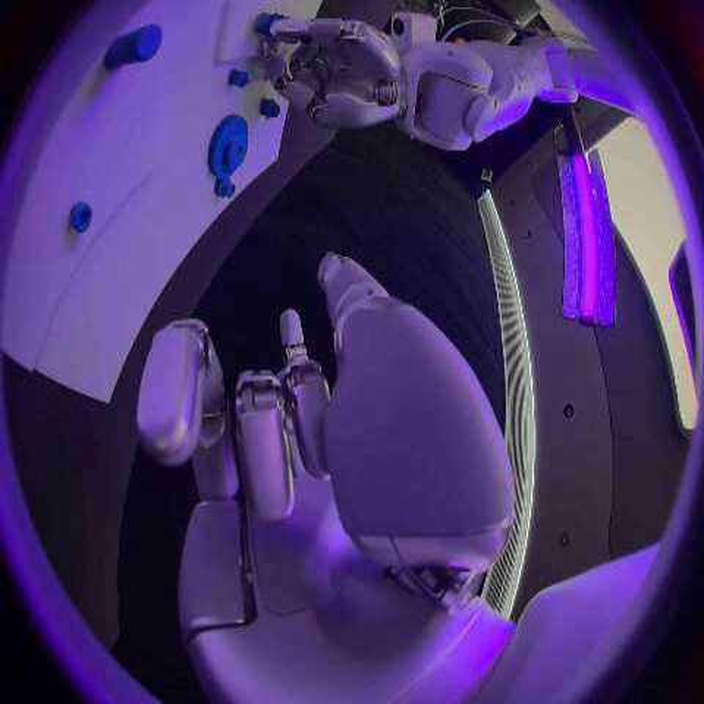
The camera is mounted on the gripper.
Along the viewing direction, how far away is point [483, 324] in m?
1.2

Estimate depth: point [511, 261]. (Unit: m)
1.4

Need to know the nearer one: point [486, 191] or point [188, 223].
point [188, 223]

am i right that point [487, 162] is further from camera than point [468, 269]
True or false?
True

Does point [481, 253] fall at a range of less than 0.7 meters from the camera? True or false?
False

